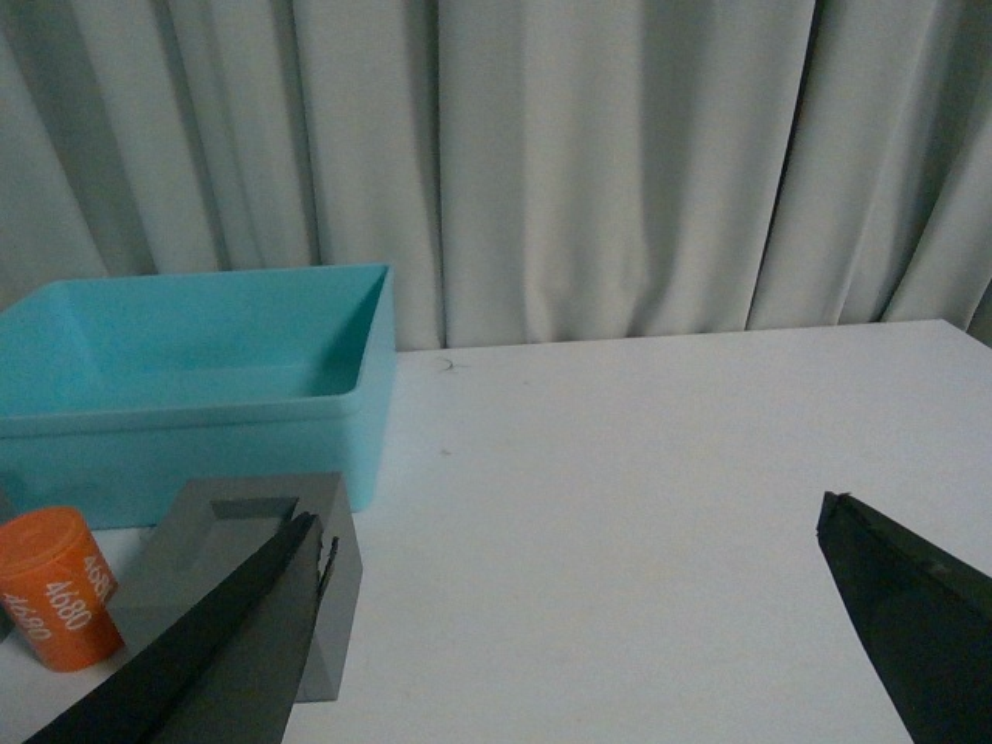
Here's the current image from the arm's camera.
Q1. Should a helper move the square-recess cube at (191, 563) left or right, as seen here, to put it in line with the gripper?
A1. Right

Q2. In which vertical direction within the image would the gripper move toward the cylinder?
A2. Down

Q3. Which direction, right or left, takes the gripper farther from the cylinder?
A3. Right

